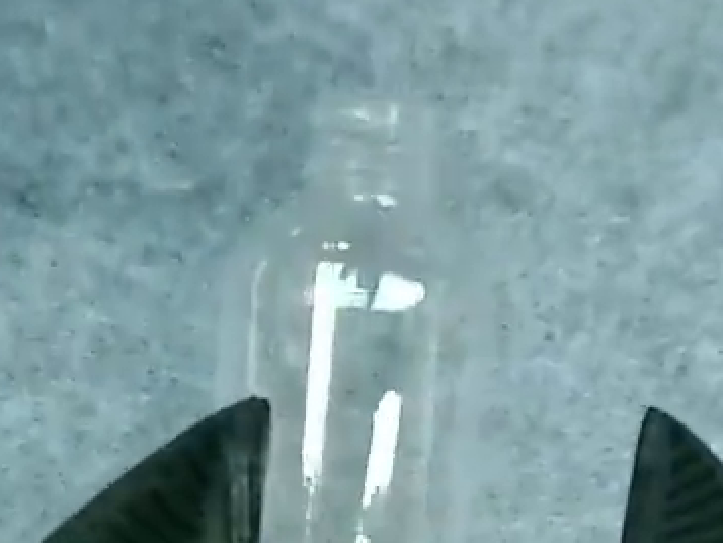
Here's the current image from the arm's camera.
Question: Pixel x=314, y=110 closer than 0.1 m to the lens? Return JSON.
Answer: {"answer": false}

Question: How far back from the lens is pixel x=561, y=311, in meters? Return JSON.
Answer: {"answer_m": 0.163}

